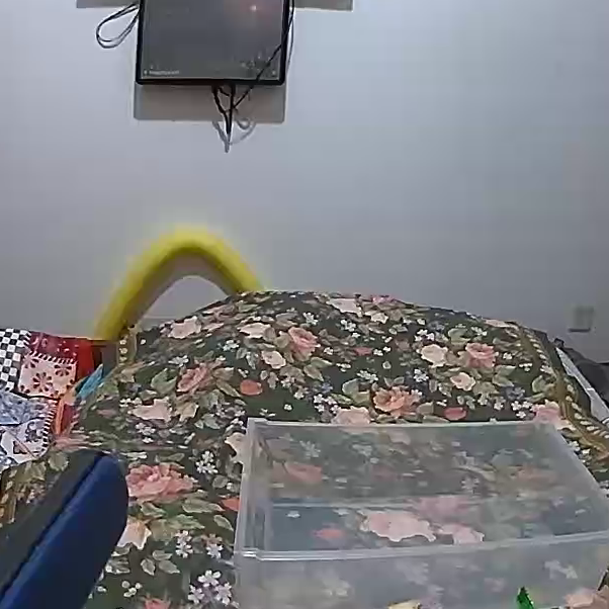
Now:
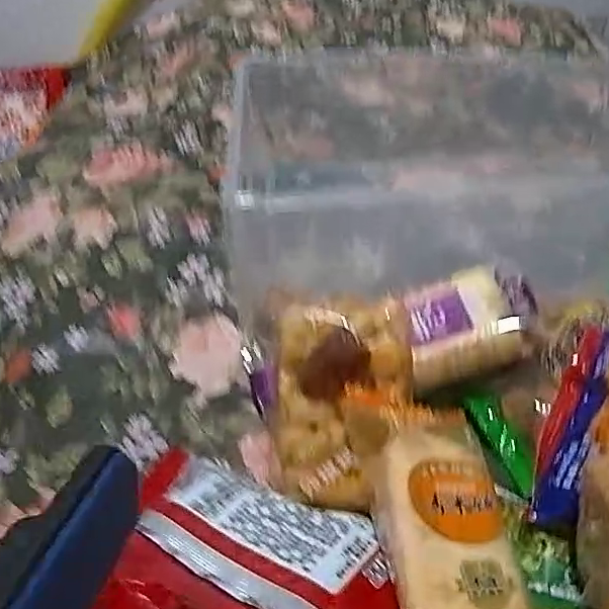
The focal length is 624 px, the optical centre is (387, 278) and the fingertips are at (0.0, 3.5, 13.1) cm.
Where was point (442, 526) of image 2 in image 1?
out of view
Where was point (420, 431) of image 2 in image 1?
out of view
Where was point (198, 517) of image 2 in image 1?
out of view
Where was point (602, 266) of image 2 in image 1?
[510, 593]
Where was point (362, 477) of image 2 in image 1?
out of view
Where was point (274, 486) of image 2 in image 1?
out of view
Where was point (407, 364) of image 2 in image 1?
out of view
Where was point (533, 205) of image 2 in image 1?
[465, 552]
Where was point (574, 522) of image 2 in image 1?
out of view
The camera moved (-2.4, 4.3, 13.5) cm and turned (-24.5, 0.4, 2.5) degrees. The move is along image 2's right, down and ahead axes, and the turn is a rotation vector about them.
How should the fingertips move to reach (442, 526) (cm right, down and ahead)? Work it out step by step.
Match in image 1: out of view, so can't triangulate
Depth ≈ 16.0 cm
Right of the camera ≈ 1.5 cm
Down from the camera ≈ 6.8 cm
Offset = (right, down, depth) - fingertips = (1.5, 6.8, 16.0) - (0.0, 3.5, 13.1) = (1.5, 3.3, 2.9) cm
Would closing now pinch that exact spot? no
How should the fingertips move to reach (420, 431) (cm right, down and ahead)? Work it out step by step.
Match in image 1: out of view, so can't triangulate
Depth ≈ 19.1 cm
Right of the camera = (x - centre x) * depth / focal length = (420 - 387) * 19.1 / 624 = 1.0 cm
Down from the camera = (y - centre y) * depth / focal length = (431 - 278) * 19.1 / 624 = 4.7 cm
Offset = (right, down, depth) - fingertips = (1.0, 4.7, 19.1) - (0.0, 3.5, 13.1) = (1.0, 1.2, 6.0) cm
Would closing now pinch that exact spot? no
